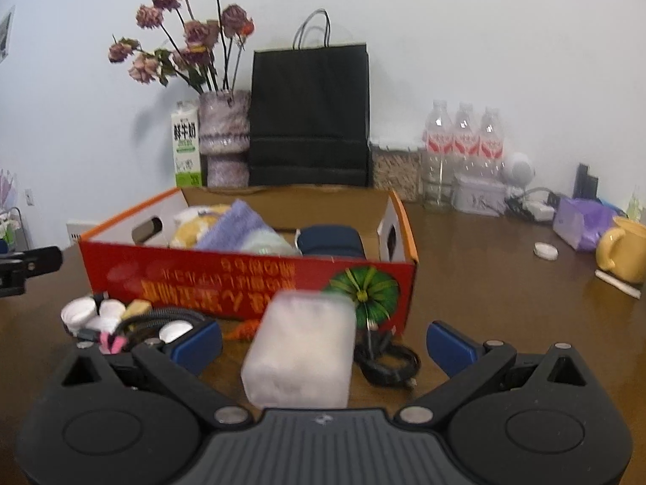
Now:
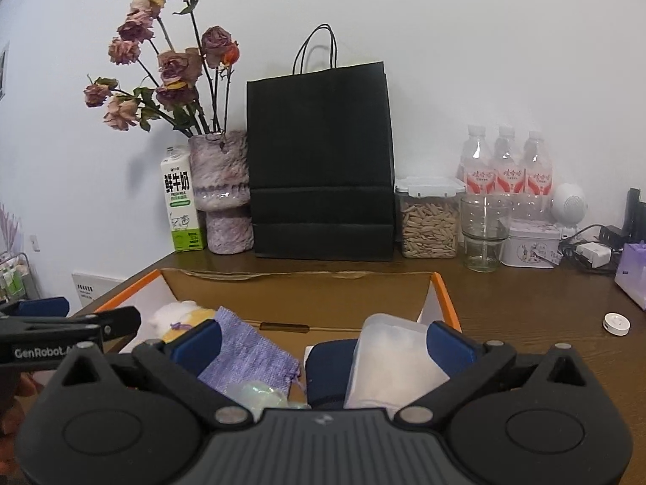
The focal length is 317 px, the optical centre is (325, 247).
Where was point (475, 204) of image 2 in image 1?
[434, 160]
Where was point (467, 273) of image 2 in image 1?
[425, 214]
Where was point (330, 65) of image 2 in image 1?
[323, 44]
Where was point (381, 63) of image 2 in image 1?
[364, 45]
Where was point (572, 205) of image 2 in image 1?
[520, 168]
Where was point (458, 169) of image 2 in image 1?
[423, 133]
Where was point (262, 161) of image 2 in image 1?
[262, 115]
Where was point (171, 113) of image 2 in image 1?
[186, 73]
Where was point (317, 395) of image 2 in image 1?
[307, 249]
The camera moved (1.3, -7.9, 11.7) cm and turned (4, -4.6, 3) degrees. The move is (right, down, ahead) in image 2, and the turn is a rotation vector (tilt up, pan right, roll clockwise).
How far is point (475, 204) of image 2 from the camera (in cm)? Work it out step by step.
In image 1: (434, 160)
Lens distortion: too large to triangulate
Depth ≈ 46.7 cm
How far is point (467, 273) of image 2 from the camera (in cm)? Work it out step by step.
In image 1: (425, 214)
Lens distortion: too large to triangulate
Depth ≈ 44.7 cm
